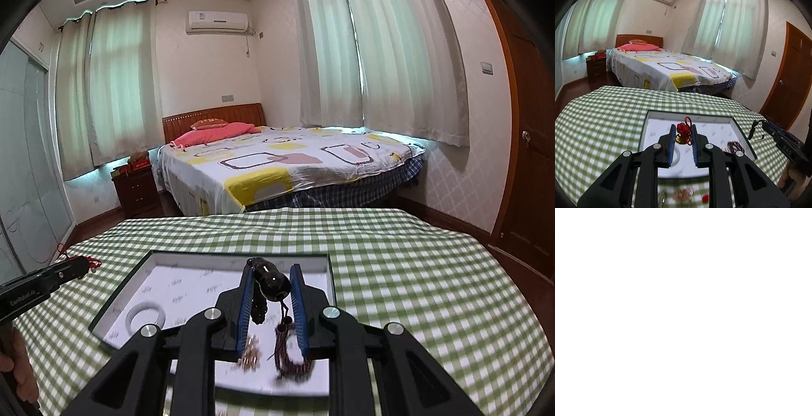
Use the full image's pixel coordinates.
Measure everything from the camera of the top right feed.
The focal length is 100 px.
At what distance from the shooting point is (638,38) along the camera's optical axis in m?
1.889

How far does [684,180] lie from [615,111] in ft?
1.053

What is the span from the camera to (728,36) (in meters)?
1.323

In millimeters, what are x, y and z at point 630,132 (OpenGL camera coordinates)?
(-158, -85, -257)

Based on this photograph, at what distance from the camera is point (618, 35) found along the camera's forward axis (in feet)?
4.798

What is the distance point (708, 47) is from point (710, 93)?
110.2cm

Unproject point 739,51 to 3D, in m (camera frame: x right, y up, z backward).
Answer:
(0.941, 0.868, -1.292)

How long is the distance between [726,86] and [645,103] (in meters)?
1.353

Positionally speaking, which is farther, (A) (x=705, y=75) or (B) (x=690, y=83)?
(A) (x=705, y=75)

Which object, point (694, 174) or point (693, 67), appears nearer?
point (694, 174)

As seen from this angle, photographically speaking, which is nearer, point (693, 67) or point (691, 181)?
point (691, 181)

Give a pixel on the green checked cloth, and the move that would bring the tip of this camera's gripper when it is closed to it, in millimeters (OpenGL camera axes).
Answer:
[603,115], offset (-290, -9, -140)

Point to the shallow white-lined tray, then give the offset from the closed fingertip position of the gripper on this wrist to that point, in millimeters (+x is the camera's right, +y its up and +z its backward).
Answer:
(651, 121), offset (-106, -26, -182)

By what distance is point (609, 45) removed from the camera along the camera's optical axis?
54.50 inches

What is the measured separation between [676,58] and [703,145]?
1.304 m

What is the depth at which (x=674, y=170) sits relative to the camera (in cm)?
19.3

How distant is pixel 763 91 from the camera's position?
4.249 feet

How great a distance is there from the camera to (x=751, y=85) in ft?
4.642

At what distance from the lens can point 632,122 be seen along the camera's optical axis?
0.292 m

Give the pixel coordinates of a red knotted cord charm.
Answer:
(684, 129)
